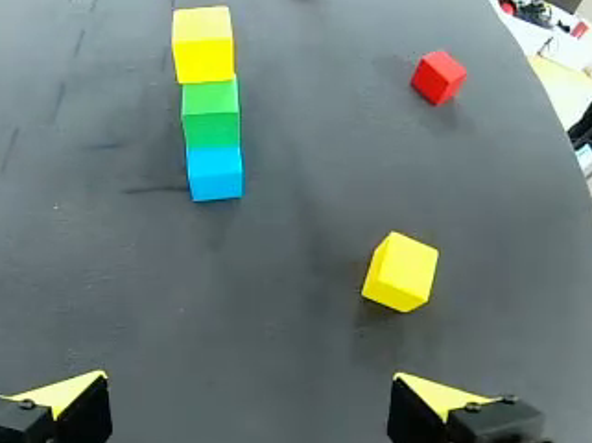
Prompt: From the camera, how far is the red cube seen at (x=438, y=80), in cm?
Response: Around 25.8 centimetres

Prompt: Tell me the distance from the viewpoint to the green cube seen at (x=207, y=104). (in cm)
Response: Around 19.2 centimetres

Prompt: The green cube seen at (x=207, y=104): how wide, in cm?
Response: Around 2.8 centimetres

